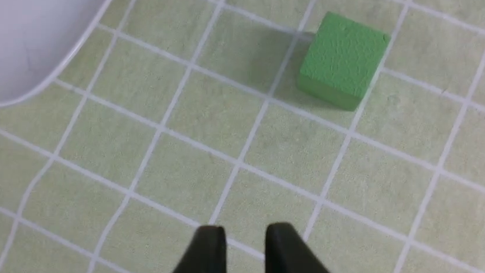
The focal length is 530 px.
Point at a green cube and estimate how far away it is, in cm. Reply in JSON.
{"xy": [344, 60], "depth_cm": 26.7}
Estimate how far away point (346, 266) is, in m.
0.28
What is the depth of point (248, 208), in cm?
29.4
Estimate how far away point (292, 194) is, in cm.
29.3
